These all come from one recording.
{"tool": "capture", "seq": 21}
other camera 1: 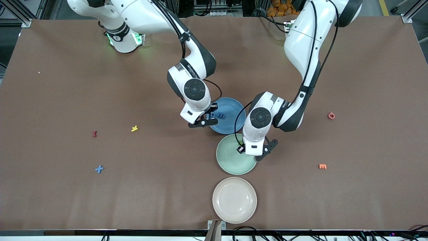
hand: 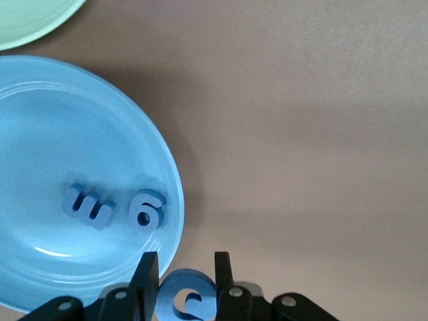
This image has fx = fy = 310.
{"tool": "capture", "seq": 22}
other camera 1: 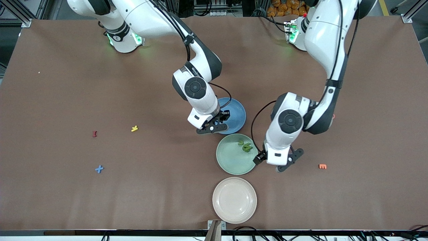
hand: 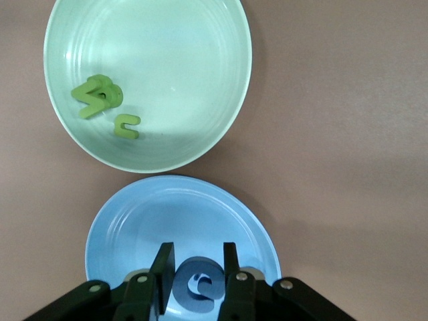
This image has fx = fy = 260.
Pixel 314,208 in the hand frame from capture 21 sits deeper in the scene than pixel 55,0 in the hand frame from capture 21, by 5.3 cm.
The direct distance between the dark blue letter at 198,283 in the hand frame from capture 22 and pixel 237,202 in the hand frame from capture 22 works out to 11.4 cm.
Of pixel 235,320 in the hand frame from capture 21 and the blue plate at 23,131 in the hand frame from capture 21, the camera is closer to pixel 235,320 in the hand frame from capture 21.
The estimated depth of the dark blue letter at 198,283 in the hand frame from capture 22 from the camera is 13.5 cm.
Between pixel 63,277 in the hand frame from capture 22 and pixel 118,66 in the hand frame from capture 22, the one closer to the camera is pixel 118,66 in the hand frame from capture 22.
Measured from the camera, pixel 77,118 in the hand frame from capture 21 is 21.5 cm away.
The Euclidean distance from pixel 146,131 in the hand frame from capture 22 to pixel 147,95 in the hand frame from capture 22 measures 3.6 cm.
